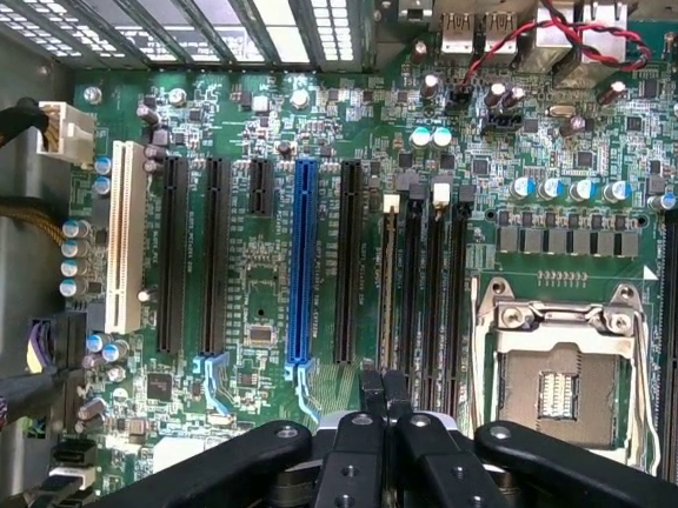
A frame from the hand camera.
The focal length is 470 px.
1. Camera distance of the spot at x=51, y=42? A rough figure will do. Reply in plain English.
The spot at x=51, y=42 sits about 19 centimetres away.
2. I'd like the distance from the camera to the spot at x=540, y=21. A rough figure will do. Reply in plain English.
Somewhere near 18 centimetres.
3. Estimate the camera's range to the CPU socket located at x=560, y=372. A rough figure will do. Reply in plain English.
I'd say 20 centimetres.
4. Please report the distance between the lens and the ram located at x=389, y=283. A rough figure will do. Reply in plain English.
Depth: 21 centimetres.
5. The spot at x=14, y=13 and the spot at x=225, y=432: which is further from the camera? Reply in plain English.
The farther one is the spot at x=225, y=432.
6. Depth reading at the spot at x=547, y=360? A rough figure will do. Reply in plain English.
The camera is 20 centimetres from the spot at x=547, y=360.
